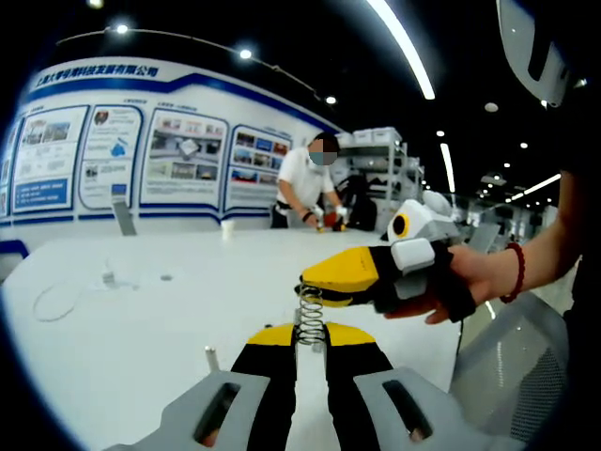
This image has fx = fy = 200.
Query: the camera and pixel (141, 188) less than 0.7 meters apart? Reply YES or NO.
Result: NO
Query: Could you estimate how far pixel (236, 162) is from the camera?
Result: approx. 2.24 meters
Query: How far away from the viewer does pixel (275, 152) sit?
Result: approx. 2.64 meters
